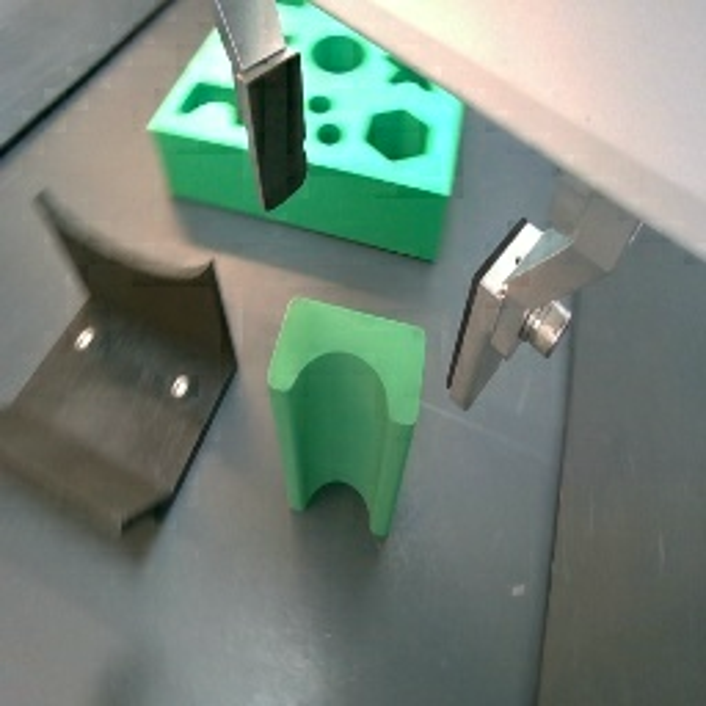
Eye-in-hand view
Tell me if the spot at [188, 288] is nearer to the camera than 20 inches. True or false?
true
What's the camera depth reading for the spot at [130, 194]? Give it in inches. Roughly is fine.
The depth is 14 inches.
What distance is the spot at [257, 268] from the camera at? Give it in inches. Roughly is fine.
The camera is 13 inches from the spot at [257, 268].
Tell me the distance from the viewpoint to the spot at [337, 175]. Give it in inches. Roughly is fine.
Looks like 12 inches.
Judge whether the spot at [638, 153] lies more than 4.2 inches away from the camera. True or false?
false
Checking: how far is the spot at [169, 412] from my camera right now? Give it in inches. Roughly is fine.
Depth: 10 inches.
